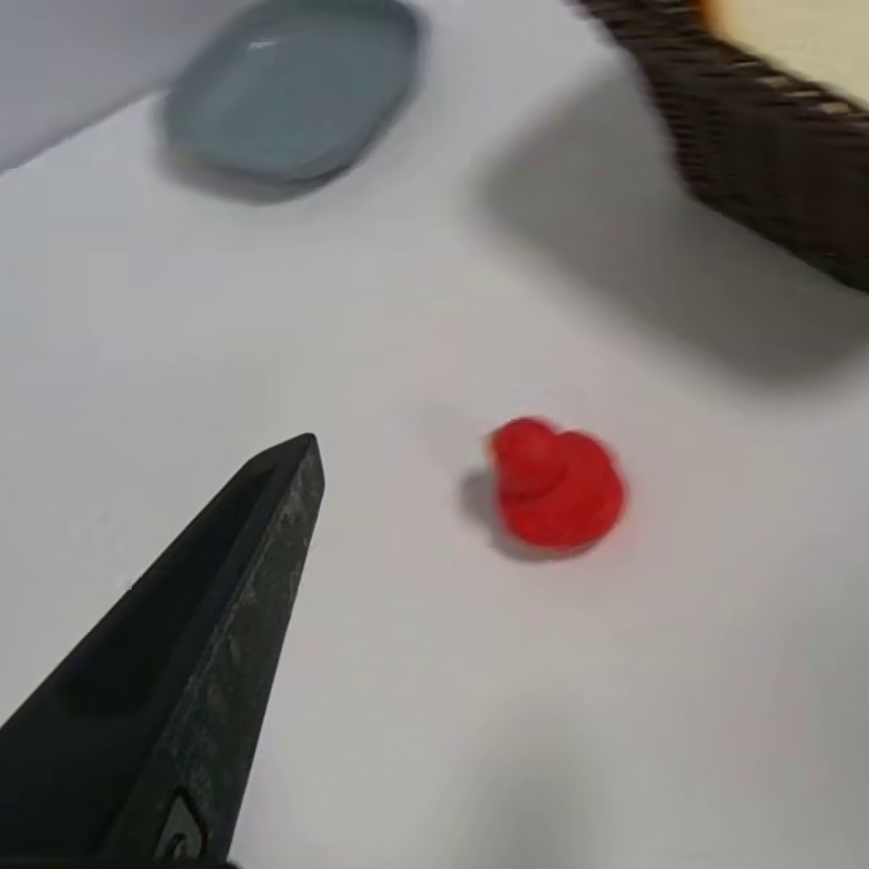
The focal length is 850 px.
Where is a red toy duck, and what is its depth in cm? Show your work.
Location: (557, 483)
Edge pixels: (494, 492), (622, 477)
Apparent size = sqrt((622 - 494)^2 + (492 - 477)^2) = 129 px
Real size ≈ 4.6 cm
Depth = focal length * real size / apparent size = 850 * 4.6 / 129 = 30.3 cm
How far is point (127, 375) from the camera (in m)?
0.400
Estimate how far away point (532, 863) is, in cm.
26.9
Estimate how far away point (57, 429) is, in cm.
39.2
